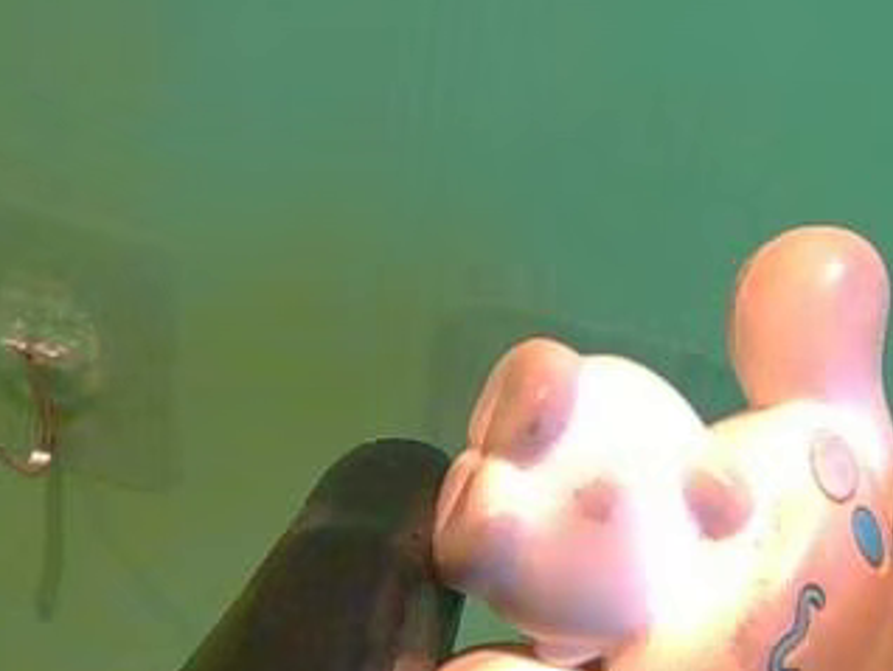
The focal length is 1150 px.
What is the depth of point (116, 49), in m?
0.185
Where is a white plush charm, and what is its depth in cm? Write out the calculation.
Position in the image: (703, 582)
Edge pixels: (436, 533), (891, 533)
Span in the image = 891 - 436 = 455 px
Real span: about 3.5 cm
Distance = focal length * real span / span in the image = 1150 * 3.5 / 455 = 8.8 cm
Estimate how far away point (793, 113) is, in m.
0.163
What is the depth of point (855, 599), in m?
0.084
